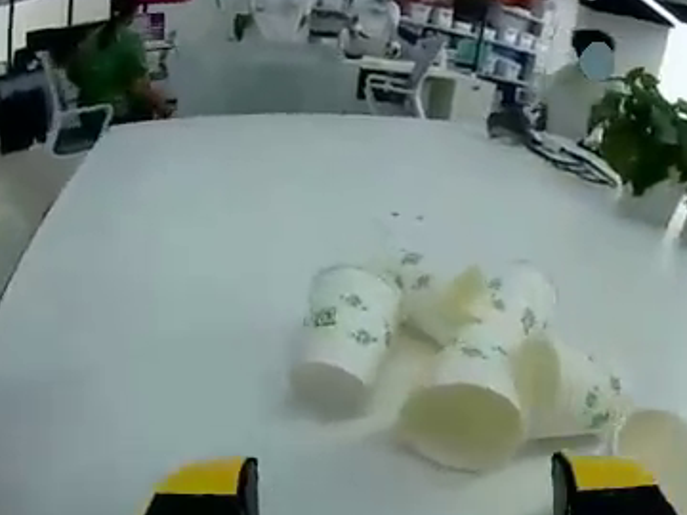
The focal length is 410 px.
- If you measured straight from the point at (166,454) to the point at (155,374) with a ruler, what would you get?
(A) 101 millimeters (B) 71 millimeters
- B
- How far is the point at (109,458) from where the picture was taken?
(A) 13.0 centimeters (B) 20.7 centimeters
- B
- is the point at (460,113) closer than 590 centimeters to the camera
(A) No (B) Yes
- B
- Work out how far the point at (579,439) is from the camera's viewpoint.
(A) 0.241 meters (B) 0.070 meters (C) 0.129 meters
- A
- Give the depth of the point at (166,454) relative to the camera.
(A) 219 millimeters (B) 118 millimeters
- A
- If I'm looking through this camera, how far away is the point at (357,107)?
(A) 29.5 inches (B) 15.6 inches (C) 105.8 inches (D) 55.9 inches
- C
